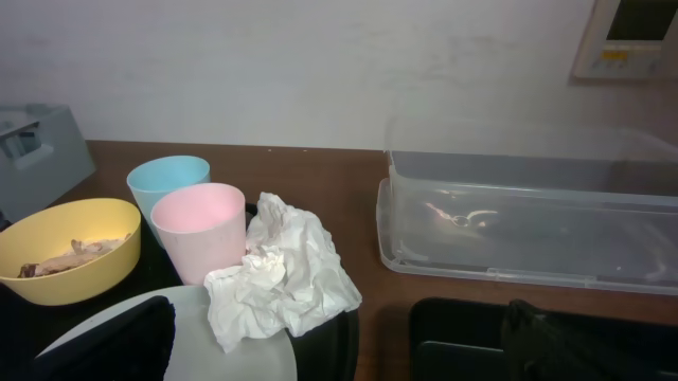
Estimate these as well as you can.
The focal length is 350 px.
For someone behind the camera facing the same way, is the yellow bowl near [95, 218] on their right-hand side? no
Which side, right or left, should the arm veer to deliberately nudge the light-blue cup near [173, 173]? left
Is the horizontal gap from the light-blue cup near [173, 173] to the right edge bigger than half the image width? yes
